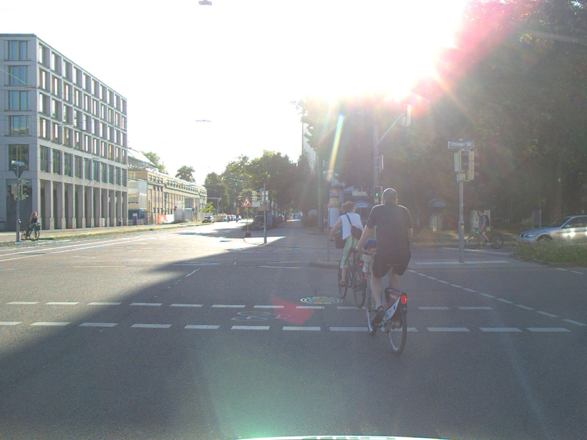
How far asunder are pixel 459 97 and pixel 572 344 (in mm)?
29836

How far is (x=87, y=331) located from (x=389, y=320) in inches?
153

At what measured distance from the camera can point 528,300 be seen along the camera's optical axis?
10.4 m

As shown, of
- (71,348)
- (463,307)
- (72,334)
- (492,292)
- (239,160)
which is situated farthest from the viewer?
(239,160)

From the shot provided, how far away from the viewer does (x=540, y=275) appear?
13.7 metres

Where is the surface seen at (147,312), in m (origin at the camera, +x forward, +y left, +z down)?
(9.24, 2.25, 1.37)

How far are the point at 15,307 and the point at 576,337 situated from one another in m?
8.41

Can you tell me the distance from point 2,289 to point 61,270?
382cm

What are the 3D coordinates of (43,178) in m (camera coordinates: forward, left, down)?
(75.43, 31.22, -4.95)

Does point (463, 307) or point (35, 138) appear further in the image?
point (35, 138)

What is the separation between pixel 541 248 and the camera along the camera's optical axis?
17.3 meters

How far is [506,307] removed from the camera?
9.88 meters

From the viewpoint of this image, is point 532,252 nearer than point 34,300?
No

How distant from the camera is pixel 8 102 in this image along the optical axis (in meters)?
74.1

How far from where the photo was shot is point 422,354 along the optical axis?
6509mm

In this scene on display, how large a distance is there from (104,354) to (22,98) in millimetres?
76368

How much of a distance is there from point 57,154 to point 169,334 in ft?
259

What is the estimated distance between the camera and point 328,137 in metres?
40.4

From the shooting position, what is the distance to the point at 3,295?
11144 millimetres

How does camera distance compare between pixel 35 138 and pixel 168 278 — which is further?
pixel 35 138

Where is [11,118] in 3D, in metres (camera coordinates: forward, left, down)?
(74.27, 34.65, -11.86)

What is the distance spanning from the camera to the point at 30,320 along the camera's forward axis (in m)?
8.54

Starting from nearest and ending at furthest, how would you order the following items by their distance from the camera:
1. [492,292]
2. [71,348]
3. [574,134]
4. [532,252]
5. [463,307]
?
[71,348]
[463,307]
[492,292]
[532,252]
[574,134]
